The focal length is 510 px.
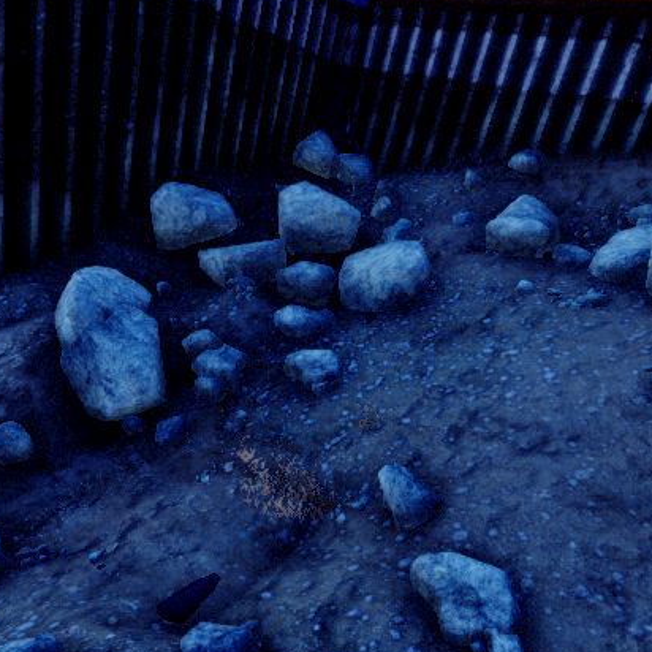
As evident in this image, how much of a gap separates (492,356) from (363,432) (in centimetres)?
164

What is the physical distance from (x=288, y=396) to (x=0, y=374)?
10.1 feet

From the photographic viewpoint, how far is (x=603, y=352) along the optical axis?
5.07 metres

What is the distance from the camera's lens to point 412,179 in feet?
35.1

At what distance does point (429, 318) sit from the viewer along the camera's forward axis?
6666 millimetres

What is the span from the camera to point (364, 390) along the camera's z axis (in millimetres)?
5533

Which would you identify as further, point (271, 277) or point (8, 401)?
point (271, 277)

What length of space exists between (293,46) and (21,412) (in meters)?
8.78

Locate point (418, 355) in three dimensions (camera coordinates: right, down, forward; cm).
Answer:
(104, 33, 593)

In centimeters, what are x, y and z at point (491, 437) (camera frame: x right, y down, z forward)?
(137, 93, 439)

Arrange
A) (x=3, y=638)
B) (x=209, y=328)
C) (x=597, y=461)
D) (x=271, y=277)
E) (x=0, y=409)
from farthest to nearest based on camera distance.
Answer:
1. (x=271, y=277)
2. (x=209, y=328)
3. (x=0, y=409)
4. (x=597, y=461)
5. (x=3, y=638)

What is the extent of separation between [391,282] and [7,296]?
16.9ft

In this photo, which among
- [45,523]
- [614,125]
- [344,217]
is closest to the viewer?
[45,523]

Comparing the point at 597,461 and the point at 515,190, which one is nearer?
the point at 597,461

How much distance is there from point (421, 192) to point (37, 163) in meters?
6.86

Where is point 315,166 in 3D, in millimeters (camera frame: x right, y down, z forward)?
(-245, -3378, 10674)

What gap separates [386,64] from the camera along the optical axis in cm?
1110

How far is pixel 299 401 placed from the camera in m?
5.71

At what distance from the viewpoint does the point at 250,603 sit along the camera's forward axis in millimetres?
3489

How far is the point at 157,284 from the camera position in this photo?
7536 millimetres

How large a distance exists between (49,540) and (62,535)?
0.10m

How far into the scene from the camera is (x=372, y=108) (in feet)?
37.7

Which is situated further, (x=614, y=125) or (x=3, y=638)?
(x=614, y=125)
